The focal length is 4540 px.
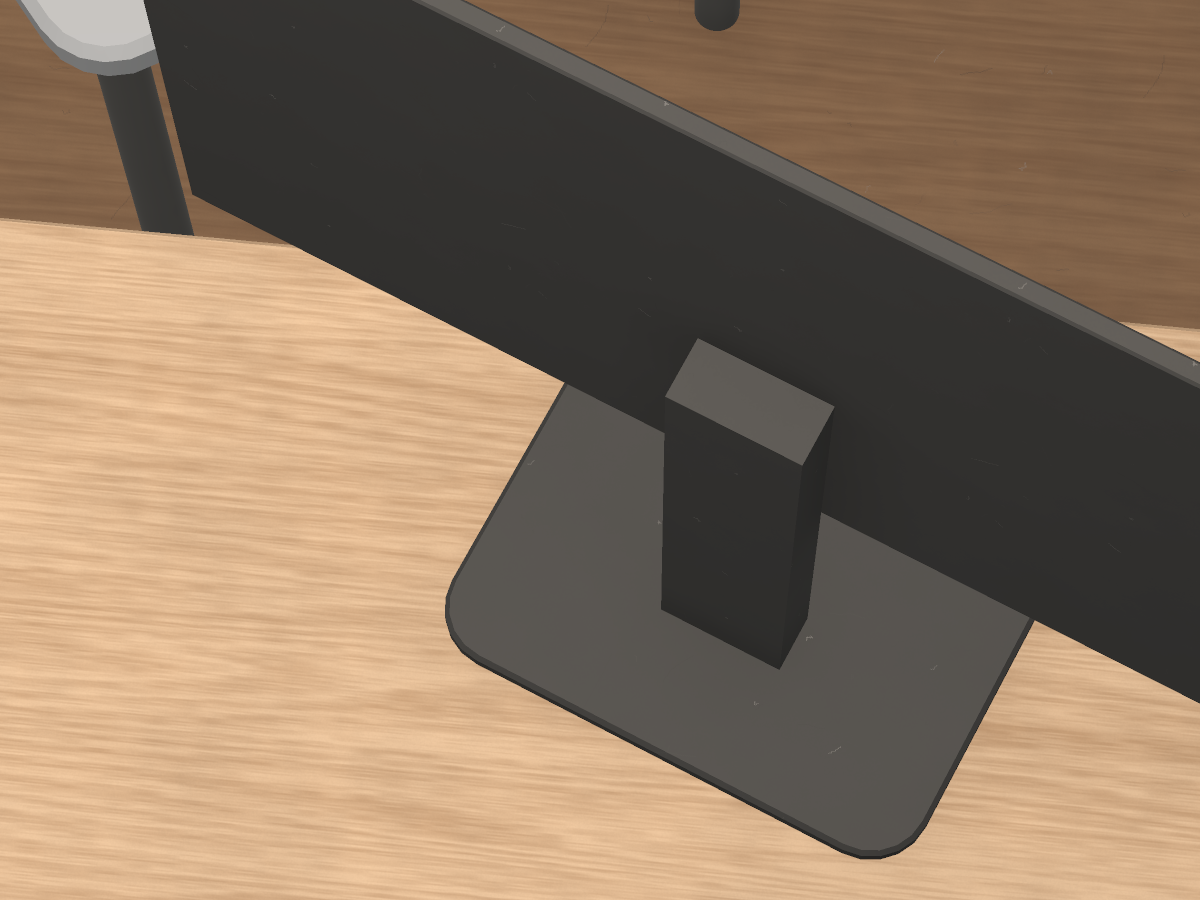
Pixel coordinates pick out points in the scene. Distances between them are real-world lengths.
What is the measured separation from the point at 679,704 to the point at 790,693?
46mm

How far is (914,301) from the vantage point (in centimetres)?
148.4

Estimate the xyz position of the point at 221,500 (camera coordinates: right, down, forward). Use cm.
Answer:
(-15.8, 2.1, 189.9)

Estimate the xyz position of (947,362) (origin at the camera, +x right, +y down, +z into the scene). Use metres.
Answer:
(0.116, -0.029, 1.520)

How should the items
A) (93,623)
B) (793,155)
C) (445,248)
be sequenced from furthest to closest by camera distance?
(793,155) → (93,623) → (445,248)

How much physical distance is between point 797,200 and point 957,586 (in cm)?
44.8

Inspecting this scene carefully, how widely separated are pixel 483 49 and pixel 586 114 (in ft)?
0.131

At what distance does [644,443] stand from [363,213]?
0.243m

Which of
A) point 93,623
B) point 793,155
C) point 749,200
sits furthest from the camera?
point 793,155

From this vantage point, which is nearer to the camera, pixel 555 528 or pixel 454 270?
pixel 454 270

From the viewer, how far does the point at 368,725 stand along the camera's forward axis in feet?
6.128

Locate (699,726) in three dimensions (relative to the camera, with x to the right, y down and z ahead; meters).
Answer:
(0.041, 0.113, 1.856)

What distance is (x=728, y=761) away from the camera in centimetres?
185.2

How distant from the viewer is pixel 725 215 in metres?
1.502

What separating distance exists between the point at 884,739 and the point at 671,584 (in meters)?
0.111

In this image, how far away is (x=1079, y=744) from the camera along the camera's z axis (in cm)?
186.3

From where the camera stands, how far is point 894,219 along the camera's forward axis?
144.4 centimetres

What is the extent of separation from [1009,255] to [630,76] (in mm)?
258

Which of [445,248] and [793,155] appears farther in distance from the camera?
[793,155]

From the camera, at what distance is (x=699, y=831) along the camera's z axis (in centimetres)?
185.3

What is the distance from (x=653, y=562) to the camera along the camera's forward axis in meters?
1.878

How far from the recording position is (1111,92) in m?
2.783
